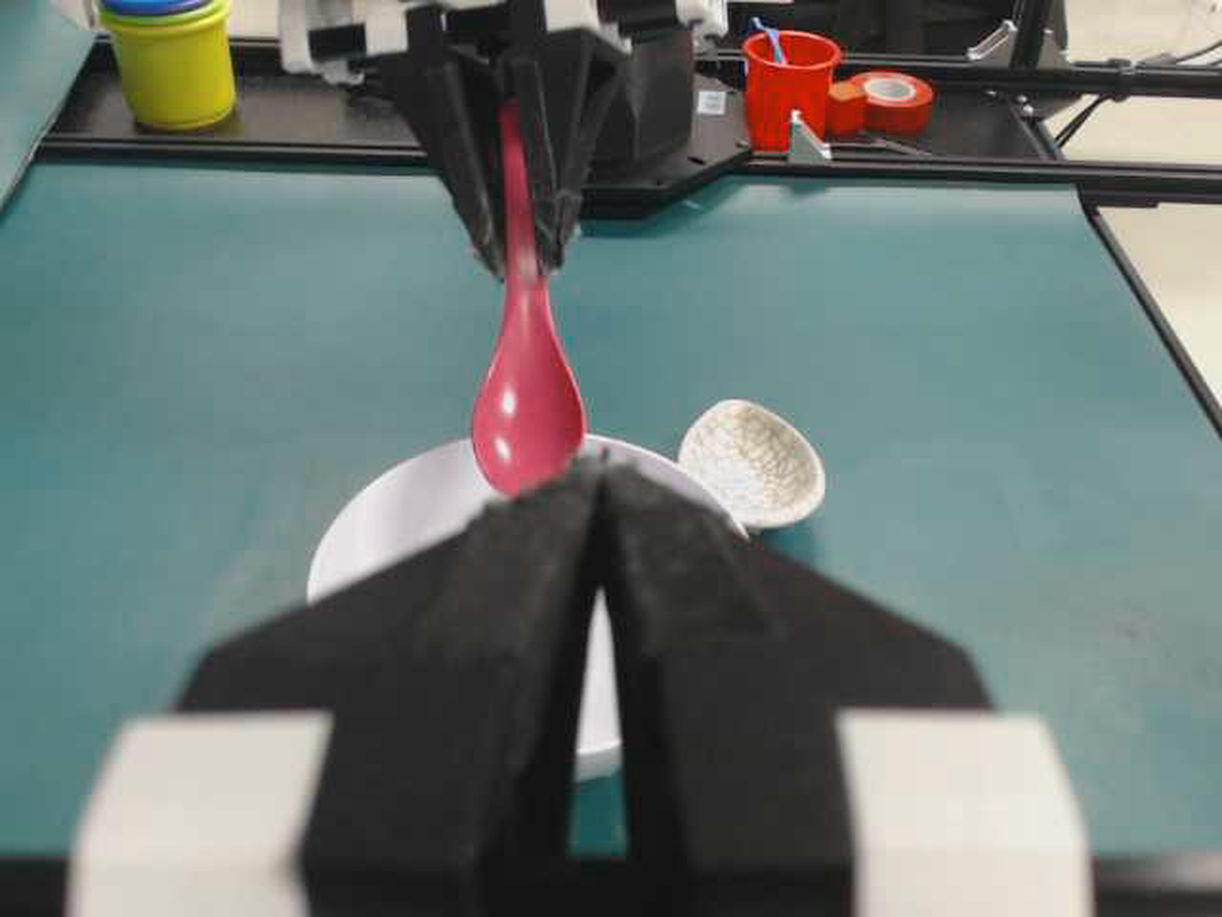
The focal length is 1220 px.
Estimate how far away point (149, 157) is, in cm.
75.4
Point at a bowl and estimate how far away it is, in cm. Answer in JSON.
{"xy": [392, 537], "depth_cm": 43.2}
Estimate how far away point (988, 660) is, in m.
0.46
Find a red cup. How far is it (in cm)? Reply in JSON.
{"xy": [793, 86], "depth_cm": 77.3}
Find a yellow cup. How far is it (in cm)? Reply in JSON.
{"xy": [174, 63], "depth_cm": 76.4}
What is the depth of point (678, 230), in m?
0.71
